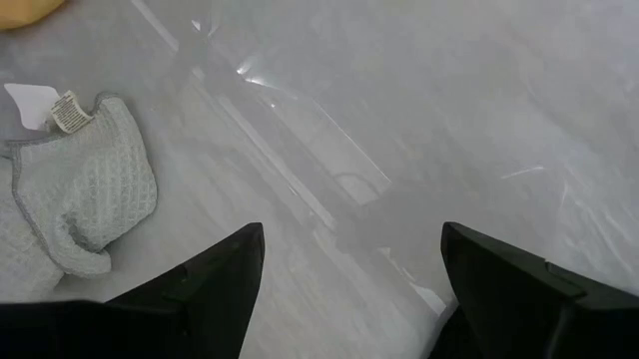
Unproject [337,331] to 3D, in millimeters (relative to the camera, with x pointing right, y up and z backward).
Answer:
(9, -104, -224)

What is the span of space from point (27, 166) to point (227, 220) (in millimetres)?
164

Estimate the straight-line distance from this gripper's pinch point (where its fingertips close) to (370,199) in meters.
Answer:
0.116

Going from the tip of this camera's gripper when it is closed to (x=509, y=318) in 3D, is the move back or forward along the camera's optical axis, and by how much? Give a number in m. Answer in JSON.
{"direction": "back", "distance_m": 0.036}

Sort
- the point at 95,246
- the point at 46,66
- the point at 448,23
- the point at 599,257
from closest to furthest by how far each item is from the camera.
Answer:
the point at 599,257 → the point at 448,23 → the point at 95,246 → the point at 46,66

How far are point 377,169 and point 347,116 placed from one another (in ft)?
0.142

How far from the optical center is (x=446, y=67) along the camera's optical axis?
8.47 inches

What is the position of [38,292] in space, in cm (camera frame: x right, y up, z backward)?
(-22.1, -8.6, -24.8)

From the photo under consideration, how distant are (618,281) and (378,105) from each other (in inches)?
6.96

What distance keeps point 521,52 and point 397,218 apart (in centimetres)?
13.2

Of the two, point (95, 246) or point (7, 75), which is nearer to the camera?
point (95, 246)

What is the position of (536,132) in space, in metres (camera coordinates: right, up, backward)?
(0.131, 0.031, -0.200)

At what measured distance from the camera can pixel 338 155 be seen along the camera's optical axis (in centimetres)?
23.0

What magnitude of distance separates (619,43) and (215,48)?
0.273 meters

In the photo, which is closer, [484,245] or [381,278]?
[484,245]

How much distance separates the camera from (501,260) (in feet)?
0.249

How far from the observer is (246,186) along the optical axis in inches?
9.70

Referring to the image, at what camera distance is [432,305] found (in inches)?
8.27

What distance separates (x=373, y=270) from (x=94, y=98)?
0.283m

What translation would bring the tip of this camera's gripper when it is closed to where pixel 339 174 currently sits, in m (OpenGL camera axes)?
(0.000, 0.024, -0.120)

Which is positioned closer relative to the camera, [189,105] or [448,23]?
[448,23]

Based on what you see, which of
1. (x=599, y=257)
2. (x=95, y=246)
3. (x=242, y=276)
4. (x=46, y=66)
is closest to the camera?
(x=242, y=276)

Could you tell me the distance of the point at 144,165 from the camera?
9.99 inches

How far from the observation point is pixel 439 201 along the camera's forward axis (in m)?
0.212

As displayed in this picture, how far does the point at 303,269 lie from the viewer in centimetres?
23.2

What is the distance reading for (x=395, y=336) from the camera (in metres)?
0.215

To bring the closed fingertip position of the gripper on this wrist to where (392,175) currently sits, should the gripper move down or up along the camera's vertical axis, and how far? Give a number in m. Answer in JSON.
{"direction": "up", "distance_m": 0.023}
